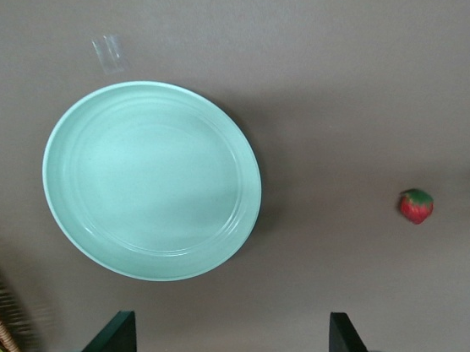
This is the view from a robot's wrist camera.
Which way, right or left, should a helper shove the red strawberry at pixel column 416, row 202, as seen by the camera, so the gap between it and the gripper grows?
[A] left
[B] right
[B]
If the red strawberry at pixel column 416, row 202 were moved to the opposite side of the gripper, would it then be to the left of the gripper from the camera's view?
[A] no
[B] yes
[B]
